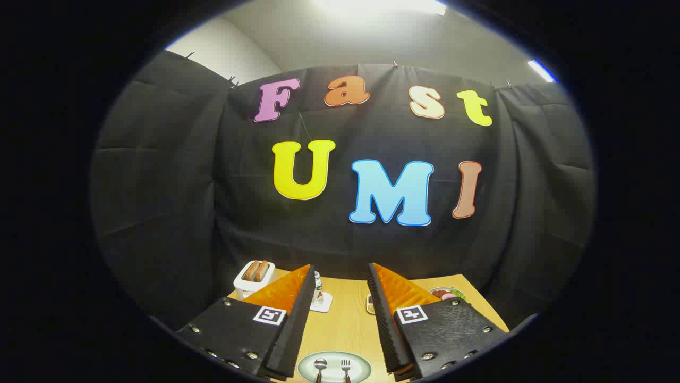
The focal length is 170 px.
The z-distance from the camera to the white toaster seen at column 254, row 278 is 17.7 inches.
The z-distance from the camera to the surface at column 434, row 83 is 21.7 inches.
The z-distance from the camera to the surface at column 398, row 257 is 26.6 inches.
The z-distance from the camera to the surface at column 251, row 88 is 25.3 inches.
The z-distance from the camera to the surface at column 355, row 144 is 24.9 inches.
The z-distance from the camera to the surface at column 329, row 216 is 26.6 inches.
